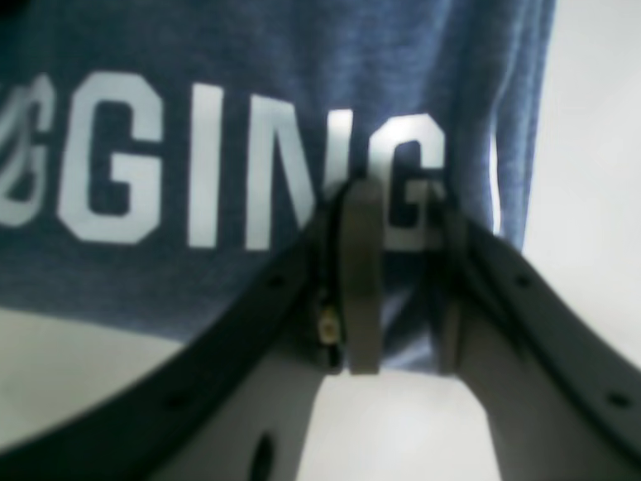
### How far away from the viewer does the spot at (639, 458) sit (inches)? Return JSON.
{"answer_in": 1.7}

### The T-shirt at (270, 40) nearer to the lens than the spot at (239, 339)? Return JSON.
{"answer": false}

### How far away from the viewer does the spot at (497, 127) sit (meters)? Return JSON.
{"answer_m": 0.111}

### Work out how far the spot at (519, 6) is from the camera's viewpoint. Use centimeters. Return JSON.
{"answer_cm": 10.3}

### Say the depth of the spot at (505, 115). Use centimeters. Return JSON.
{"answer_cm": 11.0}

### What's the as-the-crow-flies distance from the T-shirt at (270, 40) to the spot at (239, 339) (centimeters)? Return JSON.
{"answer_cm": 8.3}

